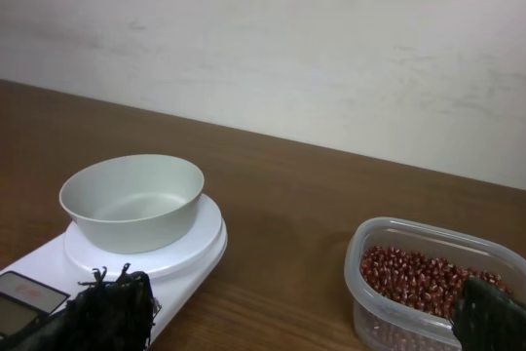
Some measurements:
Is the round white bowl @ (x=129, y=198) located on the left relative to the gripper in this image?
yes

How far ahead of your fingertips is the round white bowl @ (x=129, y=198), counting only the way the gripper faces?
Around 8.9 inches forward.

